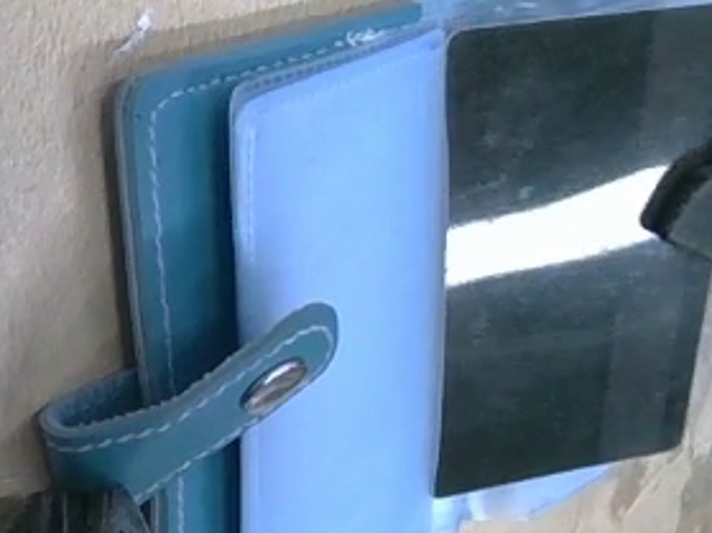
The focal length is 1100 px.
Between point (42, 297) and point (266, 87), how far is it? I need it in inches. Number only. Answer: 1.6
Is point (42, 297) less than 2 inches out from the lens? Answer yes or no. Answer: no
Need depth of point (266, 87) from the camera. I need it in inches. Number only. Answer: 5.8
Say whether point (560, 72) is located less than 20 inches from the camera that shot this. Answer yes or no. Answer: yes
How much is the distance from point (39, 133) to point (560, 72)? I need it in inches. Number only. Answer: 3.8
